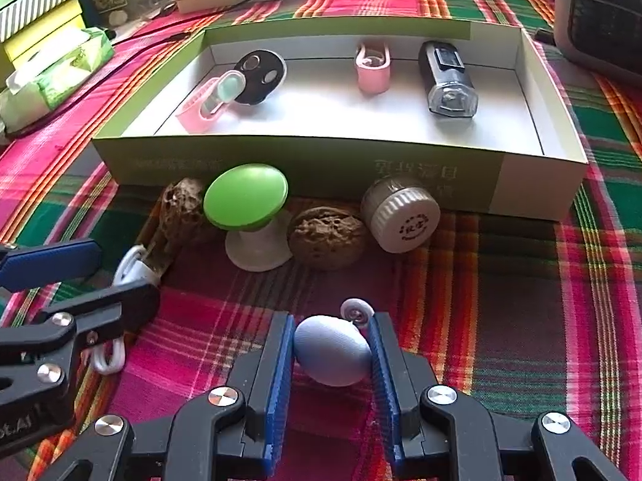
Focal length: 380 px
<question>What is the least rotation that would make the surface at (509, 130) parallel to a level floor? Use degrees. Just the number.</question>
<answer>1</answer>
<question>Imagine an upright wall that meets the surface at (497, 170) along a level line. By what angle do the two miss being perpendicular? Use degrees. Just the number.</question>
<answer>89</answer>
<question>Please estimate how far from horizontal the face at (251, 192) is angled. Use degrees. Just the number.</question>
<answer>2</answer>
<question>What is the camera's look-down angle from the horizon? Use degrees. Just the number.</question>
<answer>52</answer>
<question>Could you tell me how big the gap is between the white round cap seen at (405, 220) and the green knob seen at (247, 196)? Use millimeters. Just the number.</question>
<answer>31</answer>
